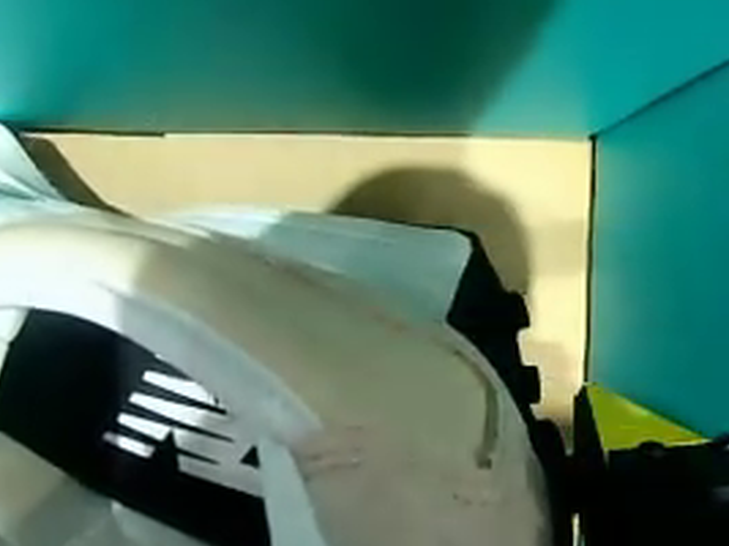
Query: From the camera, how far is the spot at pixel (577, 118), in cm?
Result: Roughly 15.0 centimetres from the viewpoint.
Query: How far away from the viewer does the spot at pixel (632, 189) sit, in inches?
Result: It's about 5.9 inches away.
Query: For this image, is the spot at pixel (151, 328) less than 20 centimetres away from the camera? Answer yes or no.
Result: Yes
